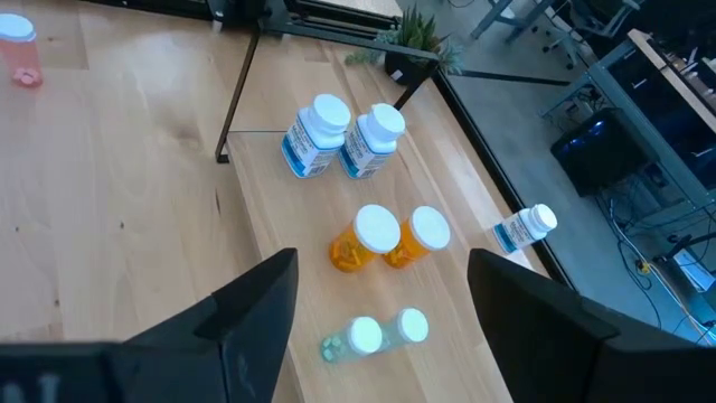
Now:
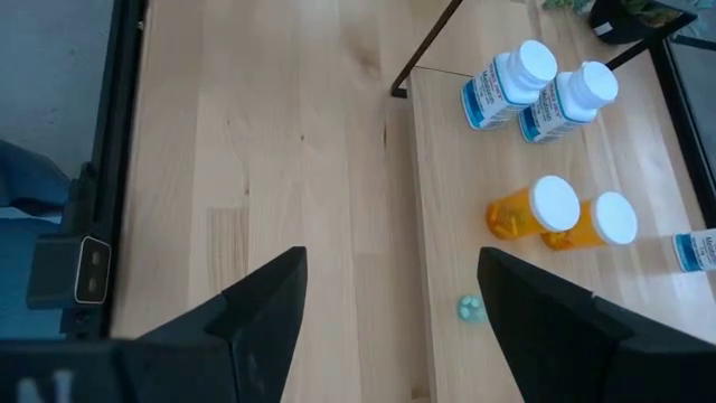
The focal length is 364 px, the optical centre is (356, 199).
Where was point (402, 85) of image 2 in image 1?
[223, 151]
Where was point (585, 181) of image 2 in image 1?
[415, 201]
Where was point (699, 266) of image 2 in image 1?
[515, 246]
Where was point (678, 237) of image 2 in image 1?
[496, 228]
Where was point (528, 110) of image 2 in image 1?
[344, 151]
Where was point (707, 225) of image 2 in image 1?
[512, 211]
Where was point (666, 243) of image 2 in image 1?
[489, 235]
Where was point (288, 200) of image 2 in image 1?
[114, 298]
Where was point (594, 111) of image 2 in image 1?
[394, 143]
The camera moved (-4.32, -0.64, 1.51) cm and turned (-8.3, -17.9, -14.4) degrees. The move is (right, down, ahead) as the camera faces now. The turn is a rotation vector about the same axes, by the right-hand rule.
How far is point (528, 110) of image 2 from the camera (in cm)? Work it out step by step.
Same point in image 1: (344, 151)
Lens distortion: small
Without the rotation = (344, 151) rotated by (8.3, 17.9, 14.4) degrees = (482, 106)
Shift in x = 482 − 528 = -46 px
Pixels from centre = 482 − 356 = 126 px
Depth = (focal length × move right − pixels from centre × move ahead) ÷ shift = (364 × (-4.32) − 126 × 1.51) ÷ (-46) = (-1572.48 − 190.26) ÷ (-46) = -1762.74 ÷ (-46) = 38.3 cm
